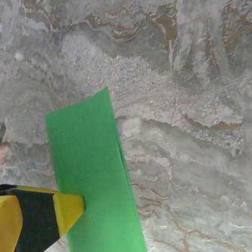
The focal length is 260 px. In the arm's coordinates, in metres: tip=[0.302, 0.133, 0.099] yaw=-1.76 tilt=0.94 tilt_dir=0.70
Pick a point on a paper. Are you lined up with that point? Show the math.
Paper: pixel (91, 176)
Going straight down, the gripper lands at: (239, 176)
Error right in the picture: about -0.147 m
Error up in the picture: about -0.014 m
Picture right, in the arm's axes = (cos(yaw), sin(yaw)) = (cos(-1.76), sin(-1.76)) = (-0.188, -0.982)
Picture up, in the arm's axes = (-sin(yaw), cos(yaw)) = (0.982, -0.188)
Move = error right * picture right + error up * picture up = -0.147 * (-0.188, -0.982) + (-0.014) * (0.982, -0.188) = (0.014, 0.147) m
New position = tip + move = (0.302, 0.133) + (0.014, 0.147) = (0.316, 0.280) m
Length of the move = sqrt(0.014^2 + 0.147^2) = 0.148 m
Lined up (within 0.02 m)? 0.148 >= 0.02, so no
